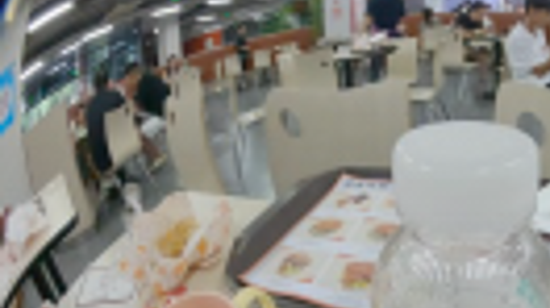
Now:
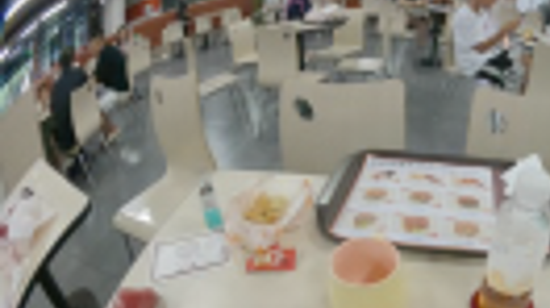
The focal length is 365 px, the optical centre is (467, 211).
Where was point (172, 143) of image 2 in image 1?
[186, 168]
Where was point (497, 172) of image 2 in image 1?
hidden
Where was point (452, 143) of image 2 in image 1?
hidden
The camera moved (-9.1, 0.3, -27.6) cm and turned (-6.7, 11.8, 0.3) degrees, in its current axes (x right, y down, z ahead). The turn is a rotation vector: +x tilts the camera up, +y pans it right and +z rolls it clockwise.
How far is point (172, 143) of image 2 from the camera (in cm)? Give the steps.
Same point in image 1: (186, 168)
Lens distortion: too large to triangulate
Estimated depth ≈ 109.7 cm
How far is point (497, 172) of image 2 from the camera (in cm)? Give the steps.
Same point in image 1: hidden, so can't triangulate
Estimated depth ≈ 76.9 cm
